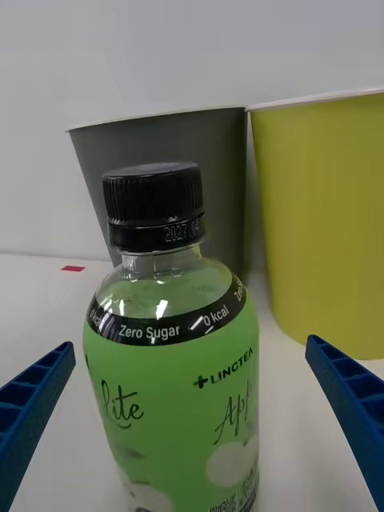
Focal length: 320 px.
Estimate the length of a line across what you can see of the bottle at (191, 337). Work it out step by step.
Physical span: about 5.7 cm
Endpoints: (84, 337), (258, 337)
Span in pixels = 258 - 84 = 174 px
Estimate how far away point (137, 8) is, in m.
0.40
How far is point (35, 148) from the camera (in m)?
0.54
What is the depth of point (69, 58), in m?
0.46
